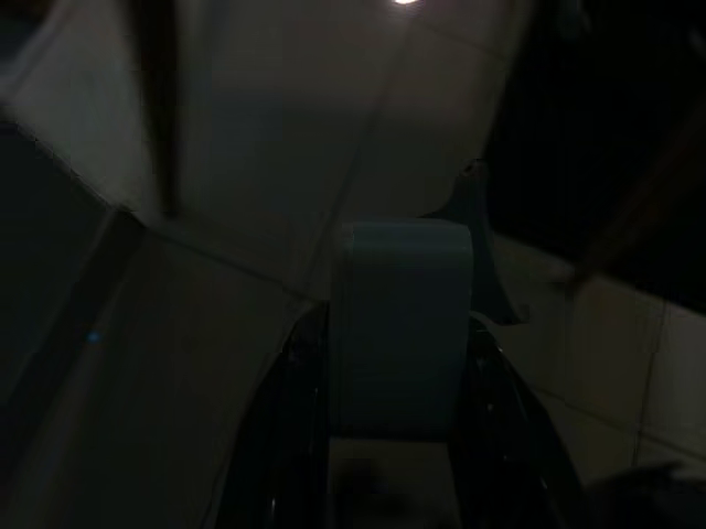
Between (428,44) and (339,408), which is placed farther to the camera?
(428,44)

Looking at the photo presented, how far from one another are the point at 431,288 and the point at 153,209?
0.75 metres

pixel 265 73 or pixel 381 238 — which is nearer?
pixel 381 238

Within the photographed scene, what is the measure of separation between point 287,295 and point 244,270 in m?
0.08

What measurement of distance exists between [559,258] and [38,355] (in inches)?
32.08

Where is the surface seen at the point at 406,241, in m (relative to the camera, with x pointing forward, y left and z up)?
(0.083, -0.010, 0.005)

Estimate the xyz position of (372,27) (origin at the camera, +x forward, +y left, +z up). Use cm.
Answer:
(84.2, -3.6, 45.7)

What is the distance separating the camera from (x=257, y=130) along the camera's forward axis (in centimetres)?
78.9

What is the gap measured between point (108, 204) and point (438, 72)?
2.011ft

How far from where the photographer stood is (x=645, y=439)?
0.71 meters

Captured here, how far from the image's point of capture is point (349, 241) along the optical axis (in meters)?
0.08

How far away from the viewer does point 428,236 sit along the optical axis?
8.4cm

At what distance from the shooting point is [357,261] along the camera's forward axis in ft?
0.27

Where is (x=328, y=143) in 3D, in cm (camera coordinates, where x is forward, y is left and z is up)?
(79.1, 4.5, 21.8)

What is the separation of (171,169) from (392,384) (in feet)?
2.04

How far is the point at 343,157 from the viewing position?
2.587 feet

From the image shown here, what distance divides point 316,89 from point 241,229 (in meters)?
0.29

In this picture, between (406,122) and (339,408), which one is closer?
(339,408)

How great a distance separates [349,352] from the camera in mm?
82

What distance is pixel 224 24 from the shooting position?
0.82m

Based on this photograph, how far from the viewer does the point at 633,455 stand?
2.307 feet
